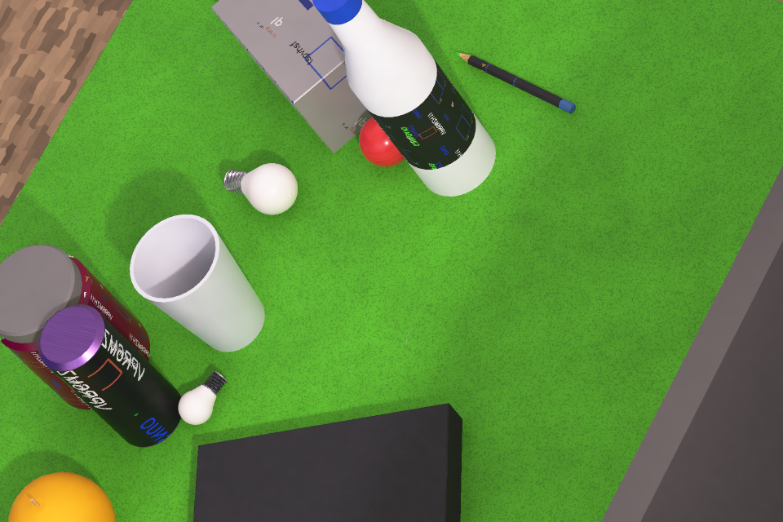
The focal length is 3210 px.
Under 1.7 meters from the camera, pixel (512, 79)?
Nope.
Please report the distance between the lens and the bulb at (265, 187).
2.39 meters.
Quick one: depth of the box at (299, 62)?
2.38 meters.
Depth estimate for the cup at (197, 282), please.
2.38 meters.
